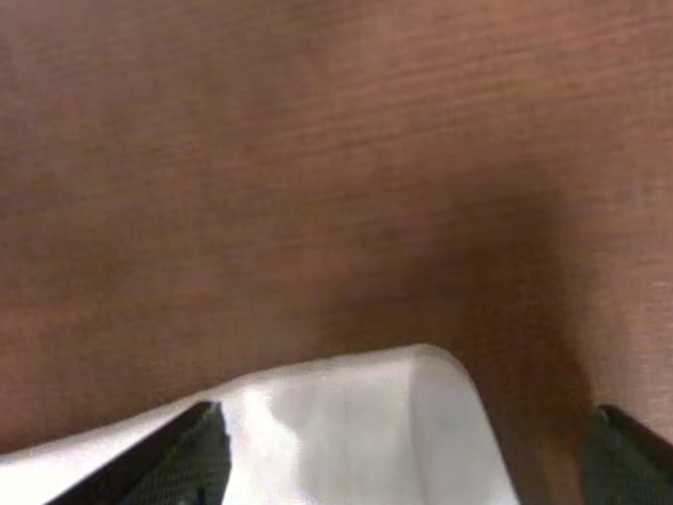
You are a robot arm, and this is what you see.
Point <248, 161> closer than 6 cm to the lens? no
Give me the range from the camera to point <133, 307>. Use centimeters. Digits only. 13.1
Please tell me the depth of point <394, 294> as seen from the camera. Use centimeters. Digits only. 11.2
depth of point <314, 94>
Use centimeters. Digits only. 12.0
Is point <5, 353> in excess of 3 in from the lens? yes
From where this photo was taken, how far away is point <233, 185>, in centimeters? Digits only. 12.5
